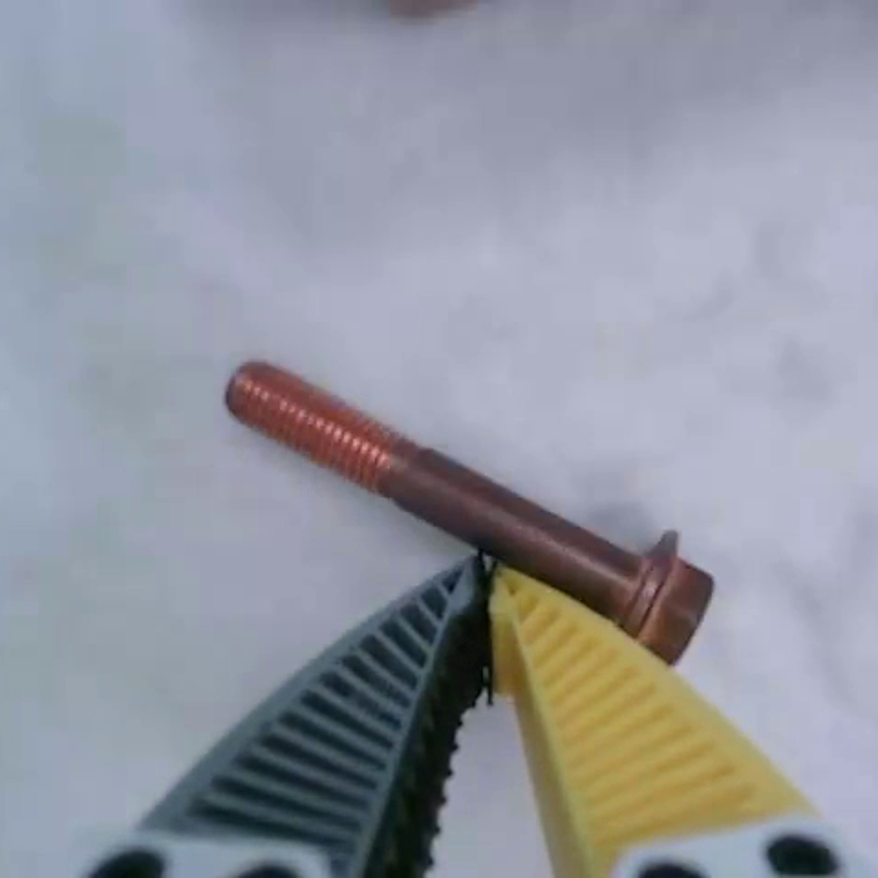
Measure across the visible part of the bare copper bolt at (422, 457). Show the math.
Real size: about 8.5 cm
Endpoints: (252, 361), (703, 615)
Size in pixels = sqrt((703 - 252)^2 + (615 - 361)^2) = 518 px
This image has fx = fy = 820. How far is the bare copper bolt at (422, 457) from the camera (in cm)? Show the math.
Distance = focal length * real size / size in pixels = 820 * 8.5 / 518 = 13.5 cm
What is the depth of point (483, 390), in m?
0.14
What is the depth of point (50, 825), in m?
0.16
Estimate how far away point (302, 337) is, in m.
0.14
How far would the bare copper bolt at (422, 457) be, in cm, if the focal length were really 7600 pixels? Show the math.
Distance = focal length * real size / size in pixels = 7600 * 8.5 / 518 = 124.7 cm
